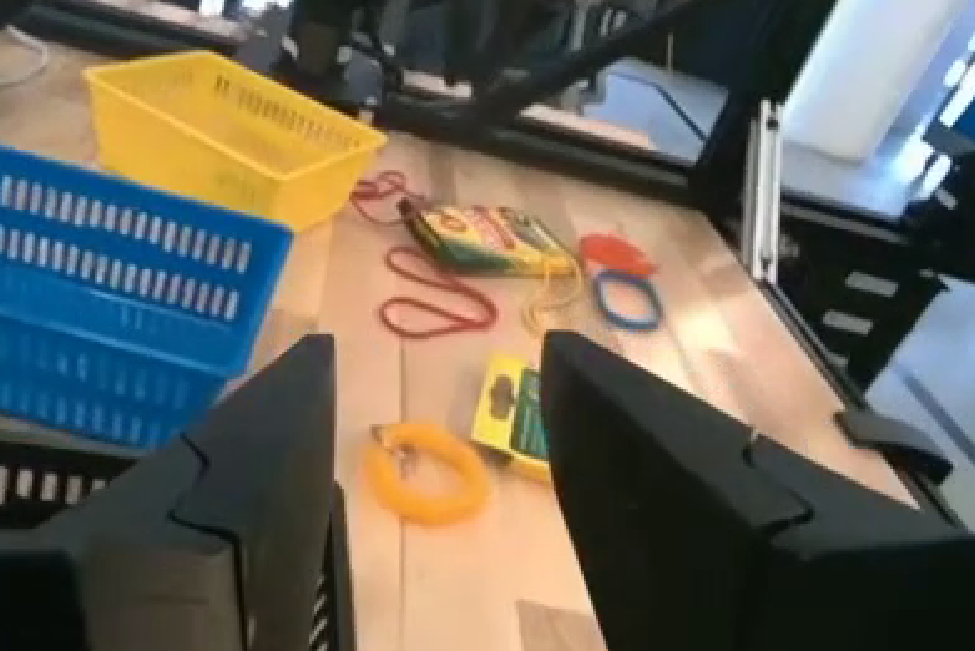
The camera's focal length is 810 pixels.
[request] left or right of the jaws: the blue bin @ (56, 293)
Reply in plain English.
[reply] The side of the gripper that the blue bin @ (56, 293) is on is the left.
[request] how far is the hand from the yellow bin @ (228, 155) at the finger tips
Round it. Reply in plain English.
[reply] The yellow bin @ (228, 155) is located 0.33 m from the end effector's fingertips.
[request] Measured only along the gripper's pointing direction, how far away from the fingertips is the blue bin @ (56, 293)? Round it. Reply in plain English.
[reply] The blue bin @ (56, 293) lies ahead of the gripper tips, along the gripper axis, by 0.24 m.
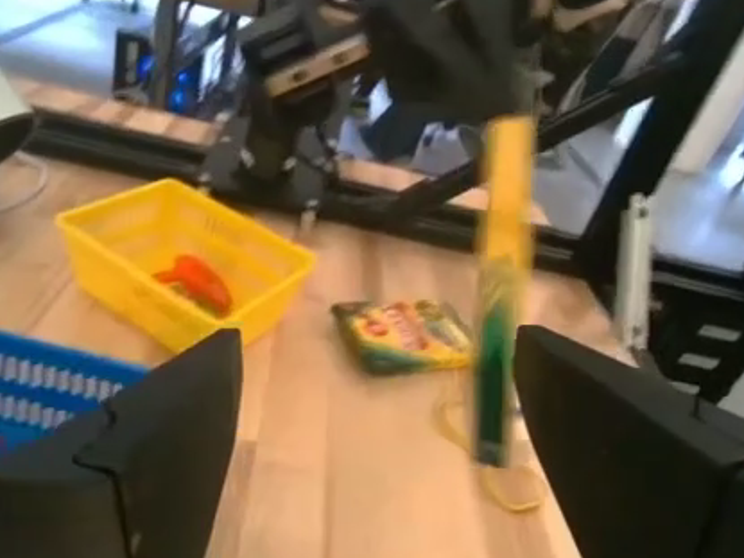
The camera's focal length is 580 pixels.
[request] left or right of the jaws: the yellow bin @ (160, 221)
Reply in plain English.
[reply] The side of the gripper that the yellow bin is on is the left.
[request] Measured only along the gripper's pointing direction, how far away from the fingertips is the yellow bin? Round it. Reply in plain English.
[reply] The yellow bin lies ahead of the gripper tips, along the gripper axis, by 0.36 m.
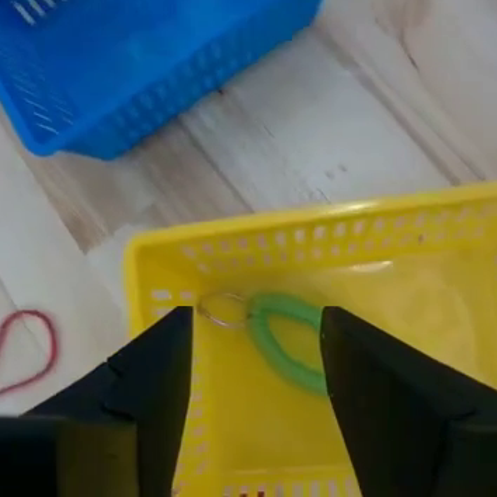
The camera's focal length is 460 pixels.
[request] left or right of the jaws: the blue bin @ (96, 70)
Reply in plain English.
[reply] The side of the gripper that the blue bin @ (96, 70) is on is the left.
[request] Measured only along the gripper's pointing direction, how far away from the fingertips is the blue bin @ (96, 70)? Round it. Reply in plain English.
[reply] The blue bin @ (96, 70) lies ahead of the gripper tips, along the gripper axis, by 0.16 m.
